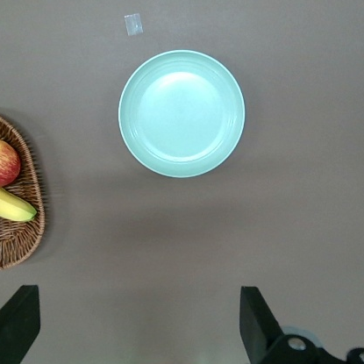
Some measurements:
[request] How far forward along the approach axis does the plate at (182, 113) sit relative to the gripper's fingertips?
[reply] 39.6 centimeters
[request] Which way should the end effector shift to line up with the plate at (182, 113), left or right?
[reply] Right
